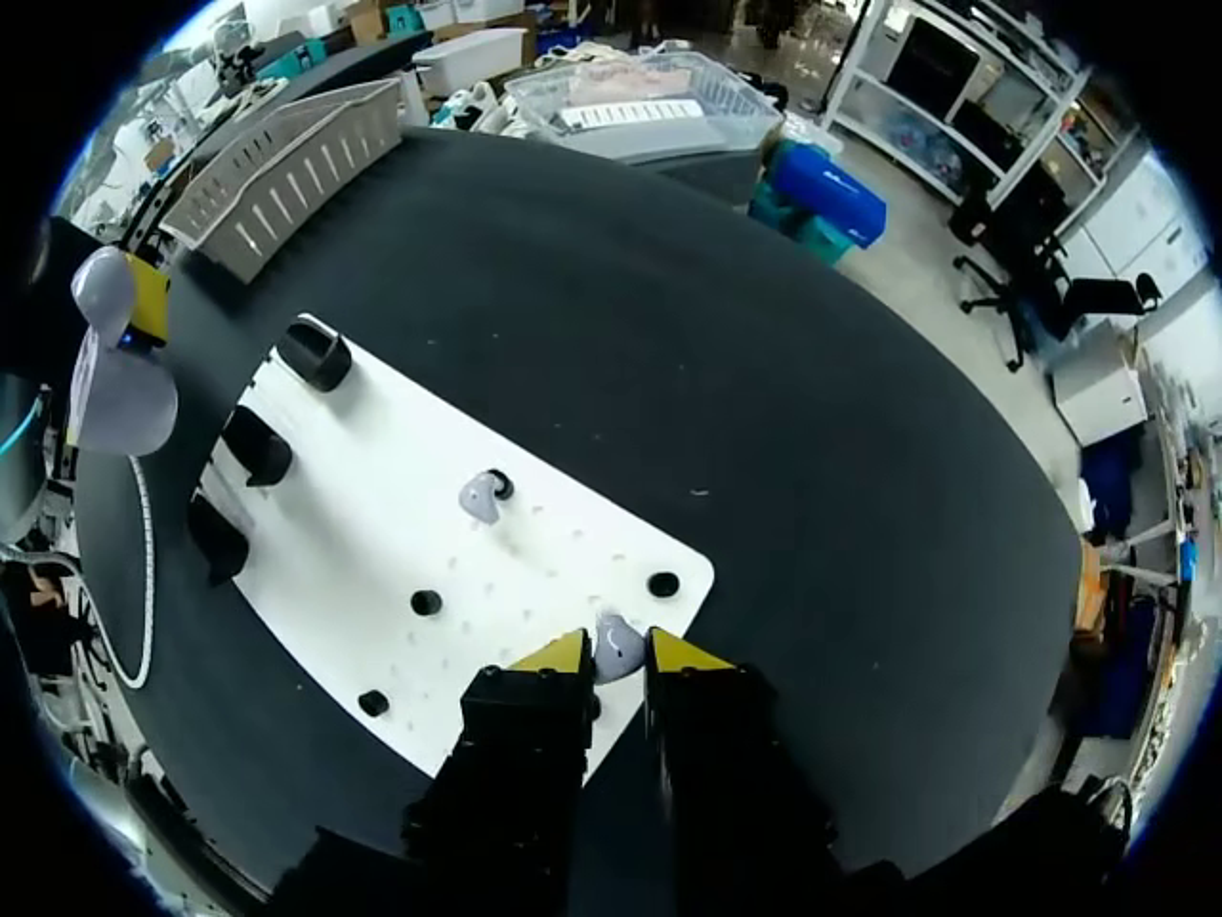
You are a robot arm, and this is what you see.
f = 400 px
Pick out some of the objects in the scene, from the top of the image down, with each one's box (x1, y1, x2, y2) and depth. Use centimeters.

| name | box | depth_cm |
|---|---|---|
| blue container | [769, 145, 886, 248] | 75.3 |
| white perforated board | [200, 338, 714, 779] | 15.9 |

